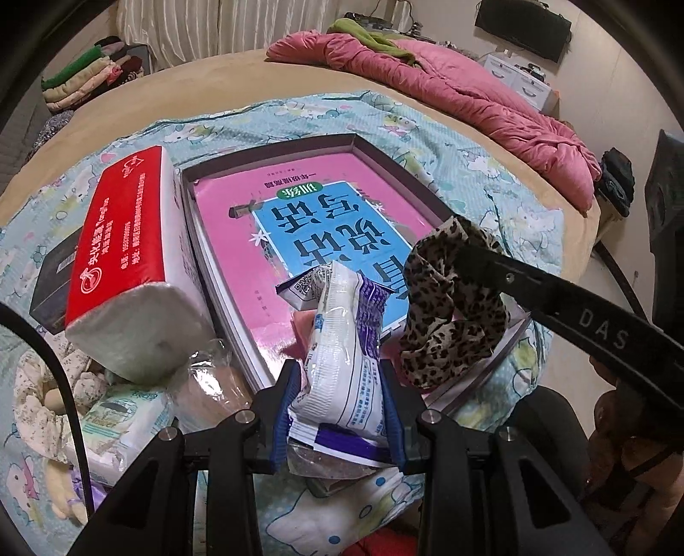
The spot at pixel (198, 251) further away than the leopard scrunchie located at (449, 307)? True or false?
True
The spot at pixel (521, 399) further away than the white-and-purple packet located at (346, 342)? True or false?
True
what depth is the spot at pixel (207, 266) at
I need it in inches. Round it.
I'd say 7 in.
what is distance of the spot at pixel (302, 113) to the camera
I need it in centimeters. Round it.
It's roughly 39 cm from the lens.
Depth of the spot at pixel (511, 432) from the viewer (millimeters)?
That's 61 mm.
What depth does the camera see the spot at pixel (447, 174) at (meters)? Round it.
It's roughly 0.33 m from the lens.
